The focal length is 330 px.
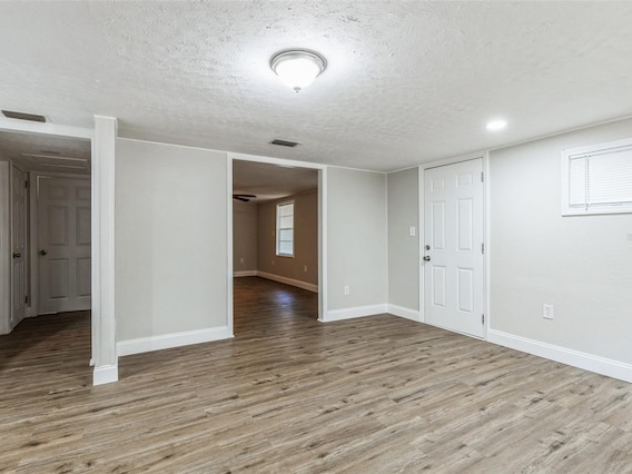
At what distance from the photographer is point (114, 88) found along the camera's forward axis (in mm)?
2269

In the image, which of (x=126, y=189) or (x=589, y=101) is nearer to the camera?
(x=589, y=101)

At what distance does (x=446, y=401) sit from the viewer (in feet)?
8.36

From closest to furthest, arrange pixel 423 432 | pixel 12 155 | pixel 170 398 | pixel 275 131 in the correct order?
pixel 423 432
pixel 170 398
pixel 275 131
pixel 12 155

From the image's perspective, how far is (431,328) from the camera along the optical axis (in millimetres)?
4512

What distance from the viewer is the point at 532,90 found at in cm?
235

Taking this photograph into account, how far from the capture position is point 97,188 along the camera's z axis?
2762 mm

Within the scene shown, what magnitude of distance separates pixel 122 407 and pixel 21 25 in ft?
7.88

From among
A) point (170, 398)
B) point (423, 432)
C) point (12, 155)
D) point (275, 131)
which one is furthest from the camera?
point (12, 155)

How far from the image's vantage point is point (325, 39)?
172cm

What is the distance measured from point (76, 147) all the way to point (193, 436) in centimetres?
343

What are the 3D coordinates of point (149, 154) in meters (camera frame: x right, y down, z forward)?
(-1.81, -0.90, 3.59)

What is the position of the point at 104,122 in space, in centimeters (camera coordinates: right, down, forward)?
(-181, -97, 281)

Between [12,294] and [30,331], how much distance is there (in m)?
0.56

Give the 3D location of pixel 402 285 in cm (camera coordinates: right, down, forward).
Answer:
(133, 75, 517)

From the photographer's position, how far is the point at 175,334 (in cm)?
373

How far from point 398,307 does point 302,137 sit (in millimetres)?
3108

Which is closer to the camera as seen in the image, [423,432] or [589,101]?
[423,432]

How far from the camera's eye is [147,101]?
8.23ft

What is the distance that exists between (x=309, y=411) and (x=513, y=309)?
267 centimetres

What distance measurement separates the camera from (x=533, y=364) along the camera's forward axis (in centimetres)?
329

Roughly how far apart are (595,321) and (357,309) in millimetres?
2818

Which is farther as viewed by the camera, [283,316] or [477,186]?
[283,316]
